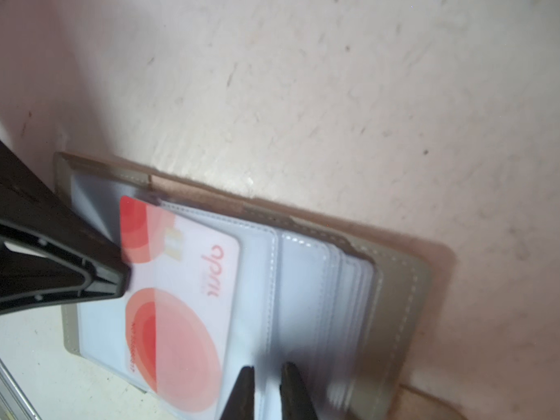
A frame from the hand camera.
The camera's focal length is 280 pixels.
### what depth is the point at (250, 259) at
Judging by eye, the point at (250, 259) is 8.8 cm from the camera.

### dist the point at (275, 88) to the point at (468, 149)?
The point at (468, 149) lies at a distance from the point at (275, 88) of about 5.1 cm.

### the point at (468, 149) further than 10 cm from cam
no

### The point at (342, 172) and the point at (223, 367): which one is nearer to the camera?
In the depth comparison of the point at (342, 172) and the point at (223, 367), the closer one is the point at (342, 172).

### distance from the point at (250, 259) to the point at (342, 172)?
A straight line from the point at (250, 259) to the point at (342, 172) would be 3.8 cm long.

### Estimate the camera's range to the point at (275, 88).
The point at (275, 88) is at a depth of 8.1 cm.

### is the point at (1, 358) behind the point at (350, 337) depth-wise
yes

